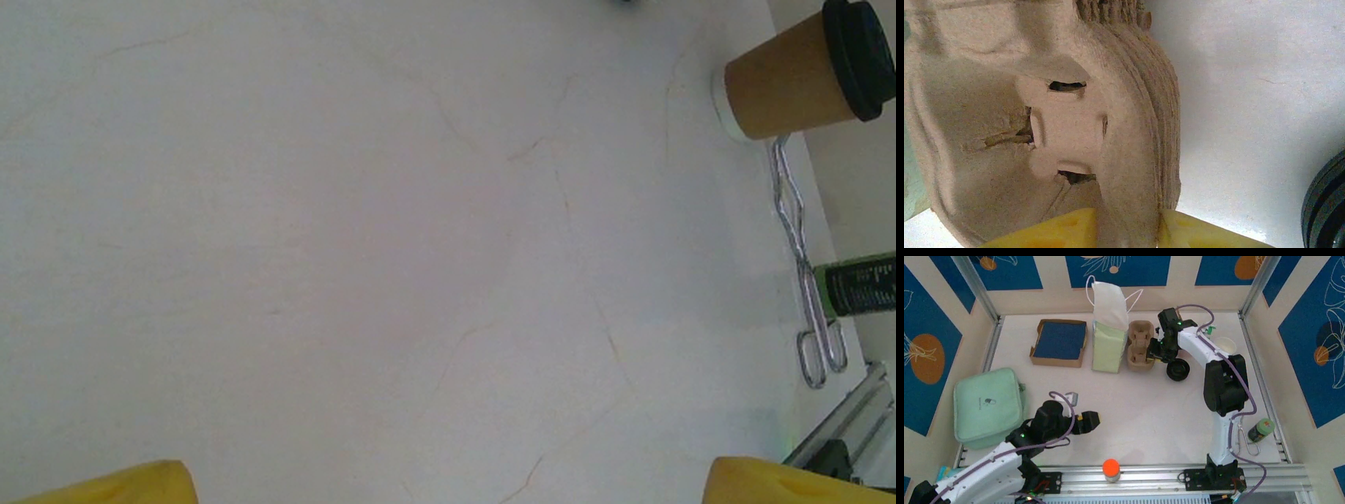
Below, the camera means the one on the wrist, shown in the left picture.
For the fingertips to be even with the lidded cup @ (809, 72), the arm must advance 14.3 in.
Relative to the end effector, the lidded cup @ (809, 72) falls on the right.
